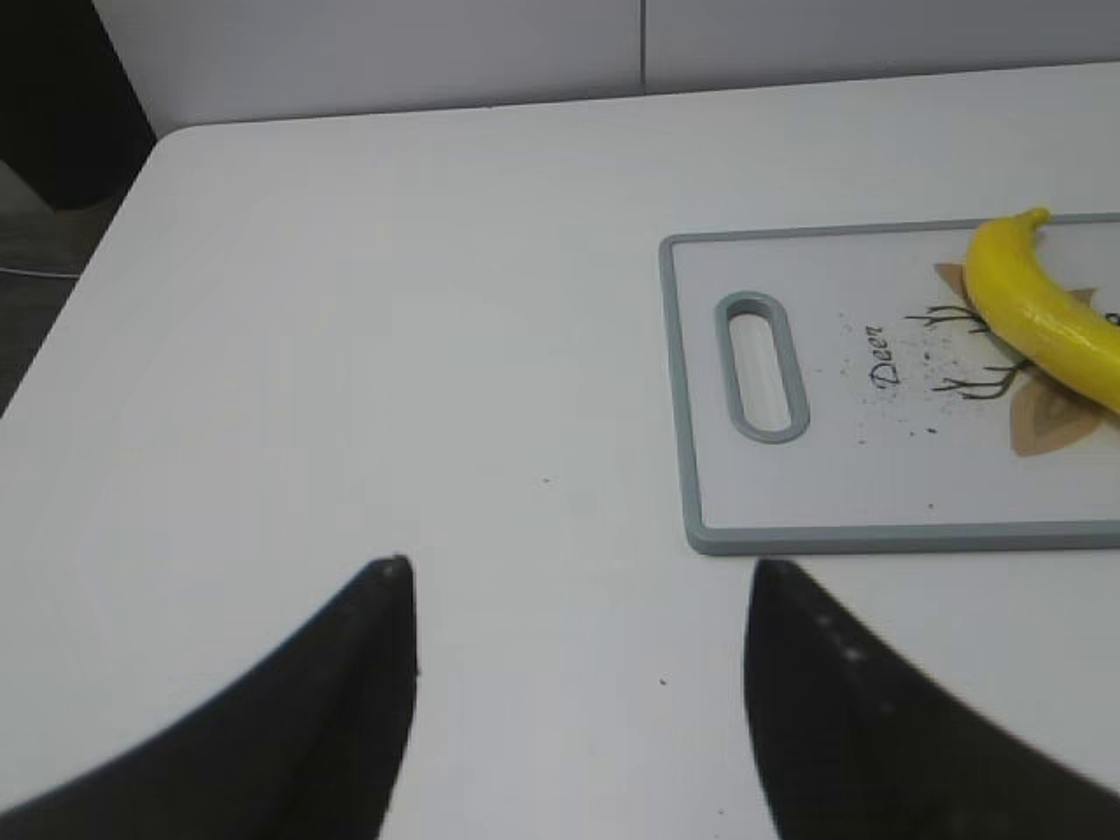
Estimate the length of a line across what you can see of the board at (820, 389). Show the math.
Real size ~ 19.3 cm
Edge pixels: (673, 394), (1056, 383)
Size in pixels = sqrt((1056 - 673)**2 + (394 - 383)**2) = 383 px
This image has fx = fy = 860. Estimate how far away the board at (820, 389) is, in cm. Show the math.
Distance = focal length * real size / size in pixels = 860 * 19.3 / 383 = 43.3 cm
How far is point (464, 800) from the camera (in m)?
0.330
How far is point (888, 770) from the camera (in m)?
0.072
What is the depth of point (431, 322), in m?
0.509
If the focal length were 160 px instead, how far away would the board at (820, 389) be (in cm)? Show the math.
Distance = focal length * real size / size in pixels = 160 * 19.3 / 383 = 8.1 cm
